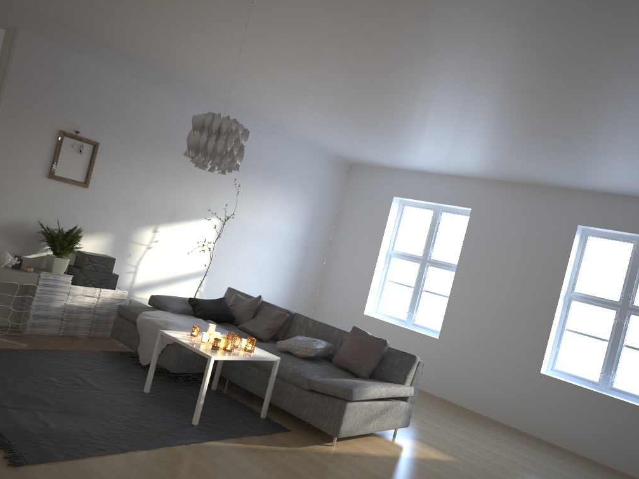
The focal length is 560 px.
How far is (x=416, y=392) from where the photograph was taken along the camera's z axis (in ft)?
16.2

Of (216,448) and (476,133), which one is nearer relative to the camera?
(216,448)

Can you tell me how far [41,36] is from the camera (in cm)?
507

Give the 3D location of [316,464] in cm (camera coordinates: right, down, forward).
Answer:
(-2, 153, 381)

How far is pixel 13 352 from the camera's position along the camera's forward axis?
4533 millimetres

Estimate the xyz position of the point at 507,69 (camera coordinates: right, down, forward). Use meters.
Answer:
(1.16, -1.05, 3.49)

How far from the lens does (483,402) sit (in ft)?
21.8

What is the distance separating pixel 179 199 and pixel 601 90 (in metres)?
4.49

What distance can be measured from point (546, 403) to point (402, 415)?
227cm

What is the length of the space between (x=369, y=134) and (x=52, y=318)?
3.74 meters

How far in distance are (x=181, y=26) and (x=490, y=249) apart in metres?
4.46

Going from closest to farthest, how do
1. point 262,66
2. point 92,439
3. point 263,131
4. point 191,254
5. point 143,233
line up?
point 92,439 < point 262,66 < point 143,233 < point 191,254 < point 263,131

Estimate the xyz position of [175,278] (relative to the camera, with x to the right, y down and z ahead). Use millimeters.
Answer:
(-1689, 462, 6583)

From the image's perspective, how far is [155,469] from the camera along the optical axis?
3.14 meters

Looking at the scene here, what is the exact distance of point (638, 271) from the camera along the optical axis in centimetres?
606

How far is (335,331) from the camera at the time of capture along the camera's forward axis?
5375 millimetres

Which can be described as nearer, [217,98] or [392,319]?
[217,98]

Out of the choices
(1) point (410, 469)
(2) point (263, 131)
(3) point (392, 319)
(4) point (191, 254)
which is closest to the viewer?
(1) point (410, 469)

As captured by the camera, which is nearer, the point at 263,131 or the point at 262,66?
the point at 262,66

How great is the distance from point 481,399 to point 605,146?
3.42 metres

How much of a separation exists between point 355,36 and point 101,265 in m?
3.54

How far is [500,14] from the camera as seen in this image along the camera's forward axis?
284cm

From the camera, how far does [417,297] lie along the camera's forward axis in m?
7.66
